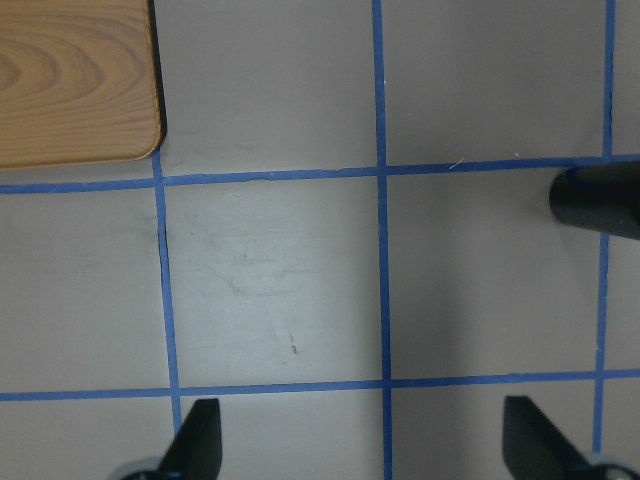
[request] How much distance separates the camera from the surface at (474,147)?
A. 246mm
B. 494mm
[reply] B.
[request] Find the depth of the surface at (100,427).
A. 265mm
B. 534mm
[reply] B.
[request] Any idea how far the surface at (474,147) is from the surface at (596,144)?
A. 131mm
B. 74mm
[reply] A.
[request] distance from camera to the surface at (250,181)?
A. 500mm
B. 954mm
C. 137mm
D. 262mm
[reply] A.
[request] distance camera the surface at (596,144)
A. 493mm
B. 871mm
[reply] A.
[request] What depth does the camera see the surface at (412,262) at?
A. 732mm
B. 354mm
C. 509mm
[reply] C.
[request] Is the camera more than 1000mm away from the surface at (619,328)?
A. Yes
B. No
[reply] B.
